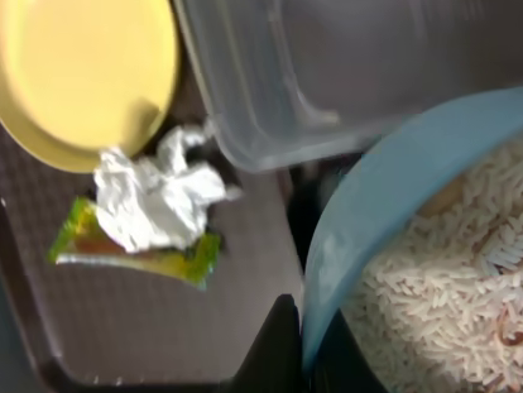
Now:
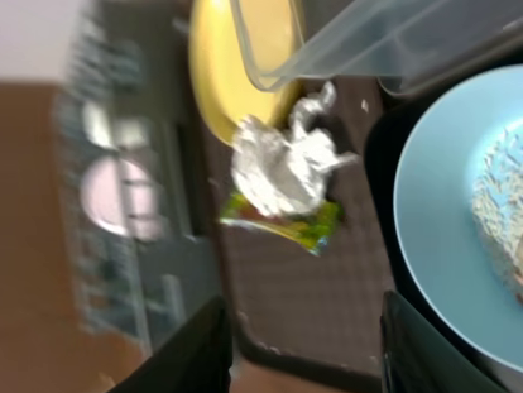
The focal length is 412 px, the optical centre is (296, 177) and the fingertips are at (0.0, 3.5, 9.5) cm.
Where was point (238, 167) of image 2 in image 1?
[101, 203]
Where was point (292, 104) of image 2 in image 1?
[162, 130]
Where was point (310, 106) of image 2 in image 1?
[191, 139]
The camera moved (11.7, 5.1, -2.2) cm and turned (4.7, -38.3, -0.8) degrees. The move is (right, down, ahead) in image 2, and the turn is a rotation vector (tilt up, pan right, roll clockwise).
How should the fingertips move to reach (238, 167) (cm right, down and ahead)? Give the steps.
Same point in image 1: (101, 203)
Lens distortion: small
Corrected for the turn = (101, 203) rotated by (-4.7, 38.3, 0.8) degrees = (390, 235)
Parallax in x = 390 - 238 = 152 px
Pixels from centre = 390 - 296 = 94 px
Depth = (focal length × move right - pixels from centre × move ahead) / parallax = (412 × 11.7 - 94 × (-2.2)) / 152 = (4820.4 - (-206.8)) / 152 = 5027.2 / 152 = 33.1 cm
Right of the camera = (x - centre x) × depth / focal length = (238 - 296) × 33.1 / 412 = -4.7 cm
Down from the camera = (y - centre y) × depth / focal length = (167 - 177) × 33.1 / 412 = -0.8 cm
Offset = (right, down, depth) - fingertips = (-4.7, -0.8, 33.1) - (0.0, 3.5, 9.5) = (-4.7, -4.3, 23.6) cm
Between the fingers? no
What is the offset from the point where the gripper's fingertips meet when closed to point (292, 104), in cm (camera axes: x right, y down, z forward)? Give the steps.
Same point in image 1: (162, 130)
Lens distortion: small
Corrected for the turn = (162, 130) rotated by (-4.7, 38.3, 0.8) degrees = (449, 165)
Parallax in x = 449 - 292 = 157 px
Pixels from centre = 449 - 296 = 153 px
Depth = (focal length × move right - pixels from centre × move ahead) / parallax = (412 × 11.7 - 153 × (-2.2)) / 157 = (4820.4 - (-336.6)) / 157 = 5157 / 157 = 32.8 cm
Right of the camera = (x - centre x) × depth / focal length = (292 - 296) × 32.8 / 412 = -0.3 cm
Down from the camera = (y - centre y) × depth / focal length = (104 - 177) × 32.8 / 412 = -5.8 cm
Offset = (right, down, depth) - fingertips = (-0.3, -5.8, 32.8) - (0.0, 3.5, 9.5) = (-0.3, -9.3, 23.3) cm
Between the fingers? no
